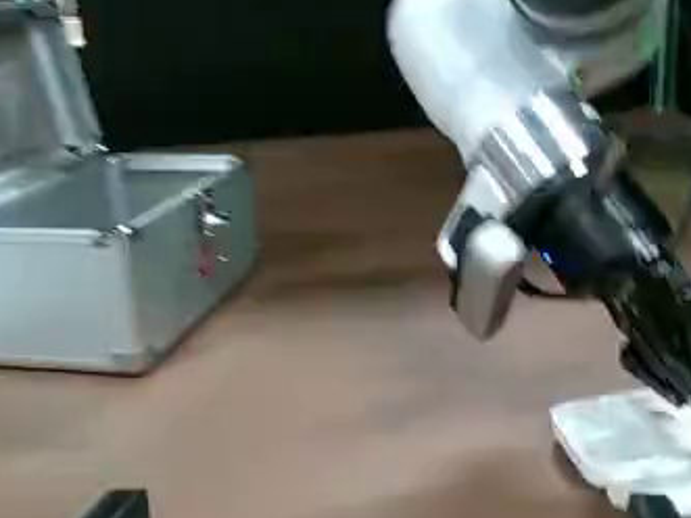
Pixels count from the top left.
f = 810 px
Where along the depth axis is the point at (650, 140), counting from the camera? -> 1308 mm
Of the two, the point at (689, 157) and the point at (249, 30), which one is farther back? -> the point at (249, 30)
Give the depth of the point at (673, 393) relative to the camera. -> 408 mm
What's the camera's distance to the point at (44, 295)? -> 647 mm
